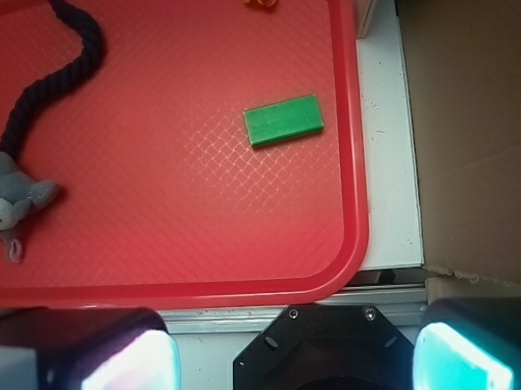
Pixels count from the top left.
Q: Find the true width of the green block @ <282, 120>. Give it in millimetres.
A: Probably around 33 mm.
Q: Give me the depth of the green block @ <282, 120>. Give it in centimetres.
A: The camera is 27.9 cm from the green block @ <282, 120>.
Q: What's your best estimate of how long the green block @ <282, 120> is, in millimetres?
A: Roughly 64 mm.
